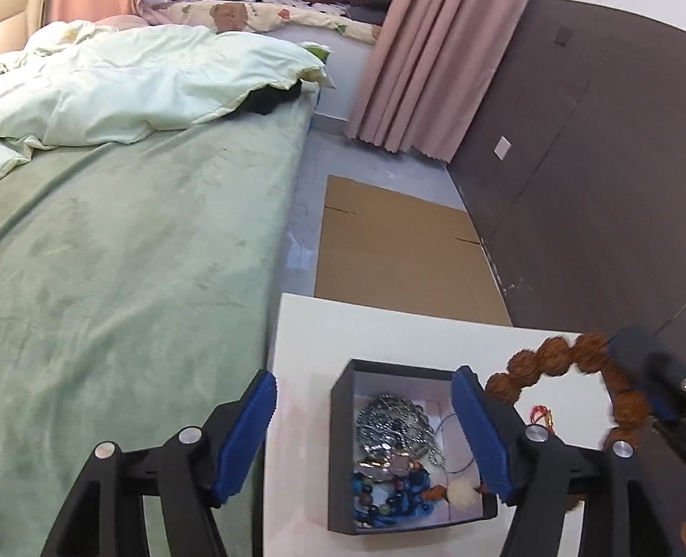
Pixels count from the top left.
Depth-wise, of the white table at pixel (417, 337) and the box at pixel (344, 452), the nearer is the box.
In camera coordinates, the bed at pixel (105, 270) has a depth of 0.26 m.
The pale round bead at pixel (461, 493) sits 0.19 m from the camera.
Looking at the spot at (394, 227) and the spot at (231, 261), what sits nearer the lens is the spot at (231, 261).
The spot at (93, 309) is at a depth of 0.23 m.
